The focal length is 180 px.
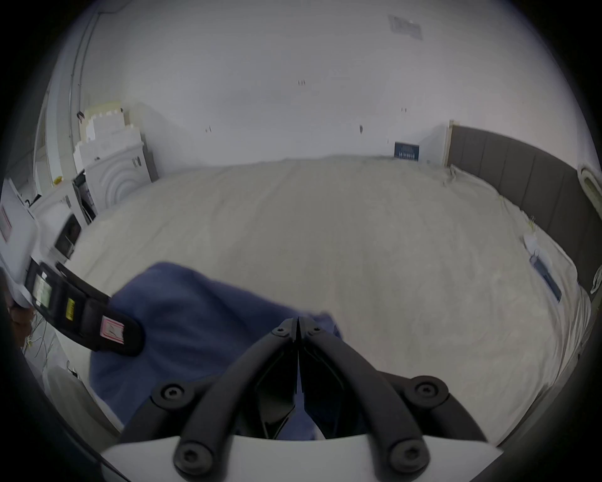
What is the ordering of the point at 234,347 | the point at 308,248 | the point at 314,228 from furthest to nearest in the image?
the point at 314,228 > the point at 308,248 > the point at 234,347

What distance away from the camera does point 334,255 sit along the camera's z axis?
0.874 ft

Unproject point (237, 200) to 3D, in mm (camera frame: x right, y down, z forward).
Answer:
(-170, -108, 448)

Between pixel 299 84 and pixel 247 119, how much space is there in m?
0.379

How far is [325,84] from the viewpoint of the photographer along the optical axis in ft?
2.458

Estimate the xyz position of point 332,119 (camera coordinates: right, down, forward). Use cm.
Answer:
(18.0, -70.9, 87.3)

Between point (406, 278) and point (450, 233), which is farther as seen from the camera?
point (450, 233)

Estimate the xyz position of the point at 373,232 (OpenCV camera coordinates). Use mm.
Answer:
(131, -17, 308)

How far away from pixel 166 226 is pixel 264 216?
264 mm

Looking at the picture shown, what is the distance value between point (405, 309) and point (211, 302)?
0.232 meters

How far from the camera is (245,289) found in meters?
0.221

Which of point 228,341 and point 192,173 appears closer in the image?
point 228,341

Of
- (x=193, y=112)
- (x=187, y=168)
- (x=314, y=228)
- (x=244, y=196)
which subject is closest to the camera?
(x=314, y=228)

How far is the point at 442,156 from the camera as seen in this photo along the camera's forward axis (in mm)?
868

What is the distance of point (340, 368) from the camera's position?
2.23 inches

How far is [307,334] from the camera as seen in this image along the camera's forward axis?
0.082m

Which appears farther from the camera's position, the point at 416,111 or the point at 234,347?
the point at 416,111

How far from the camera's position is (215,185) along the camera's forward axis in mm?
594

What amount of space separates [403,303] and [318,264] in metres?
0.129

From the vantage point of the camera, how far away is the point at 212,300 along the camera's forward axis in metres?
0.185

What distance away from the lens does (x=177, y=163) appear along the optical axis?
1.094 metres

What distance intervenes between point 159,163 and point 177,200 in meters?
1.085

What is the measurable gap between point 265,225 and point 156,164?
1.525 m
